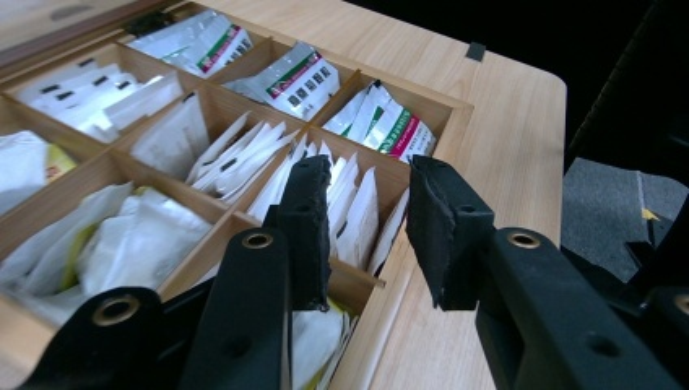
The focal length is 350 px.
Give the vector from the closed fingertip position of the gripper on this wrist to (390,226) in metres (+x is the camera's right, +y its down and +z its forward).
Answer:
(0.012, 0.013, 0.057)

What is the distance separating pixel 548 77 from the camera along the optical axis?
429 mm

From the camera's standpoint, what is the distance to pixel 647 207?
128.7 cm

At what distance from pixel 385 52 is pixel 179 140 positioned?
0.290m

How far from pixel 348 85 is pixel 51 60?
16.9cm

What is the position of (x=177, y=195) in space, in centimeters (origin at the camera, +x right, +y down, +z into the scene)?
(-7.4, 0.0, 15.7)

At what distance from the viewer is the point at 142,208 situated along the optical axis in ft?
0.472

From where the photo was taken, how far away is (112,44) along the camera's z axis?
21.9 cm

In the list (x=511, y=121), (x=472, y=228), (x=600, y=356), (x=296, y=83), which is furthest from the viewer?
(x=511, y=121)

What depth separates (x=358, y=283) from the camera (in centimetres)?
14.1

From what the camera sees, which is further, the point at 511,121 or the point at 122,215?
the point at 511,121

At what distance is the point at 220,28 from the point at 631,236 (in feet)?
4.716

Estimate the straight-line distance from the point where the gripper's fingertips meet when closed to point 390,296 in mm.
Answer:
45

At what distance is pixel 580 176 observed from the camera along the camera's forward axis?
4.426 feet

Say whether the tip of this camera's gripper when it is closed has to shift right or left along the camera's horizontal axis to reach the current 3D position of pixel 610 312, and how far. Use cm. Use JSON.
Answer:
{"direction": "right", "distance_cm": 3.2}

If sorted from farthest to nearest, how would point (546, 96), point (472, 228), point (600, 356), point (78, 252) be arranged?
point (546, 96) → point (78, 252) → point (472, 228) → point (600, 356)

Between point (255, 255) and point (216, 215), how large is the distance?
8.9 cm

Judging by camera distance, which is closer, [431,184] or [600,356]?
[600,356]

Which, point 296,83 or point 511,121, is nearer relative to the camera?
point 296,83

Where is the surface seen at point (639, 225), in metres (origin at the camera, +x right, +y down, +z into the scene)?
(1.029, 0.103, 1.221)

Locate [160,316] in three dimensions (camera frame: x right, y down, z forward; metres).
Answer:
(-0.032, 0.021, 0.062)

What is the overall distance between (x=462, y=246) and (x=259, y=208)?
9.7 centimetres

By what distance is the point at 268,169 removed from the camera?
0.167m

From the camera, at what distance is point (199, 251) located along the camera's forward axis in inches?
5.52

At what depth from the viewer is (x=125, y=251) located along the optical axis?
0.138 meters

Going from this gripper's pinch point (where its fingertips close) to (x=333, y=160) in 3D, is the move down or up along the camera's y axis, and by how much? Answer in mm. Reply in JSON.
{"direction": "up", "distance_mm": 22}

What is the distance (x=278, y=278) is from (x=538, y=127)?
368 mm
